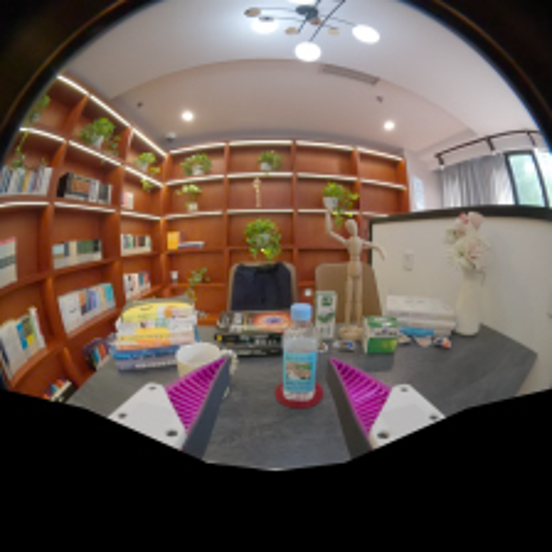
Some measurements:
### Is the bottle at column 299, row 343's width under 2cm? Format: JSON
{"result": false}

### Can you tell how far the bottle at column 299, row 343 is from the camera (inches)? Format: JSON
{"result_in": 11.9}

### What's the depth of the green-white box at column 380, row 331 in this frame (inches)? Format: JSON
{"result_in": 17.6}

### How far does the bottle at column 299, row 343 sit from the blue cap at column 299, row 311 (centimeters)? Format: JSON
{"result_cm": 4.9}

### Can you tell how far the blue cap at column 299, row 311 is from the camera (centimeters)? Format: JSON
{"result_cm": 30.0}

